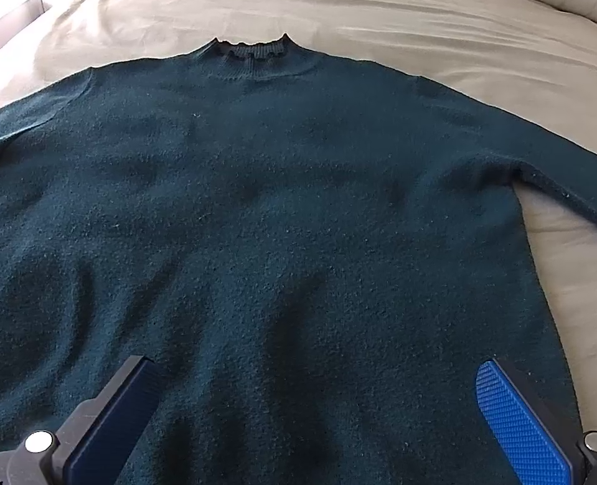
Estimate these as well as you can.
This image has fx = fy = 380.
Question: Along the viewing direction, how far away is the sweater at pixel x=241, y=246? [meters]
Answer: Around 0.263 meters

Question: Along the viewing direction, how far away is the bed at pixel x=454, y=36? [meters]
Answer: Around 0.539 meters

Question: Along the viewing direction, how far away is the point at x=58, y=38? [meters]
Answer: Around 0.510 meters

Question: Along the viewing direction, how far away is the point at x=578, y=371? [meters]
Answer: Around 0.209 meters

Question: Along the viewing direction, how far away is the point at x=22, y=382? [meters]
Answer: Around 0.182 meters

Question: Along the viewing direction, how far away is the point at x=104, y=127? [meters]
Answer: Around 0.322 meters

